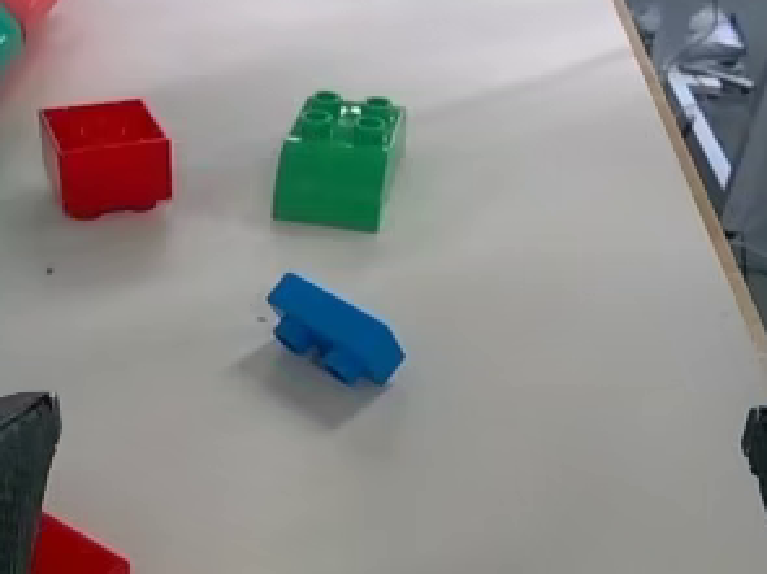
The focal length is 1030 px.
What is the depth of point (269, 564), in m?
0.188
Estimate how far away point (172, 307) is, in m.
0.257
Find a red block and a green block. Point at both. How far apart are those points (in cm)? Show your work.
Red block: pixel (105, 146), depth ≈ 28.1 cm
Green block: pixel (341, 151), depth ≈ 29.1 cm
Offset across the image ≈ 6.5 cm
Depth offset = 29.1 - 28.1 = 1.0 cm
Total distance = √(offset across the image² + depth offset²) = √(6.5² + 1.0²) = 6.6 cm
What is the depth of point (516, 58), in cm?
40.6
